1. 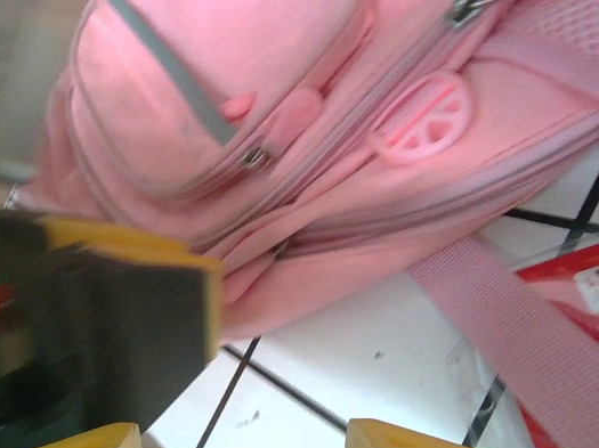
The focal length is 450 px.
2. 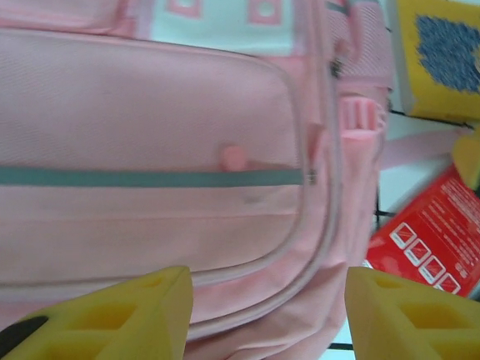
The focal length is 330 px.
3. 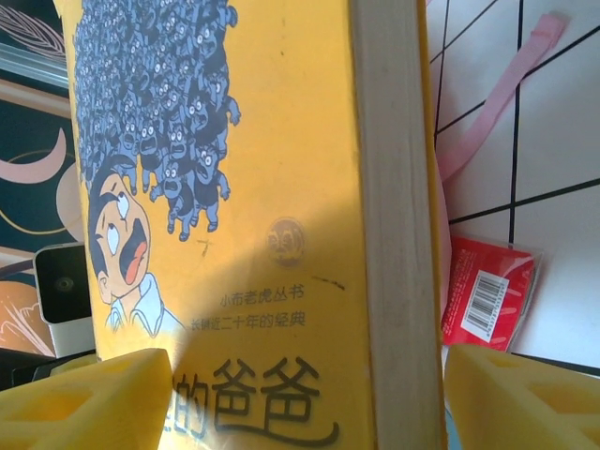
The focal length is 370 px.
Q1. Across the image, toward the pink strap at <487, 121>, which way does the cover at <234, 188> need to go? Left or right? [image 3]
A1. Right.

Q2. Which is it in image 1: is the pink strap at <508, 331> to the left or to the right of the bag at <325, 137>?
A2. Right.

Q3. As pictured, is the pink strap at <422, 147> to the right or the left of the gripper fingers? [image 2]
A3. Right.

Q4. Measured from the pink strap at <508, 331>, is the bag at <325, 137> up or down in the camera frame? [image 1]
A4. Up.

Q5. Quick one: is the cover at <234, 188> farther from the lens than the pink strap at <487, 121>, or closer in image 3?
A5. Closer.

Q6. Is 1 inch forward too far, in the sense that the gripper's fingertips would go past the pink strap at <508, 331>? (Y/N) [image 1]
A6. N.

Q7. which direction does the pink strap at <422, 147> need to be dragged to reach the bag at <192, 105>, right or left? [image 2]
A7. Left.

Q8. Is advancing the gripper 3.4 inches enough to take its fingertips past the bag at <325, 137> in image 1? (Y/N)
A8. N.

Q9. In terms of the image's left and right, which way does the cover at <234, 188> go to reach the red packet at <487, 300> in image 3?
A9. Right.

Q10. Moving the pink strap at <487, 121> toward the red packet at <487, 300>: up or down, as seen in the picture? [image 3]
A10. Down.

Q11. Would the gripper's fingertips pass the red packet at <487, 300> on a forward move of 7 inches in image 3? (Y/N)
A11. Y.

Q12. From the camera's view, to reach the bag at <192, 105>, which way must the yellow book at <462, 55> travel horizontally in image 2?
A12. Left.

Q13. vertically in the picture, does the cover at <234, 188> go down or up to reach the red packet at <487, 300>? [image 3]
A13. Down.

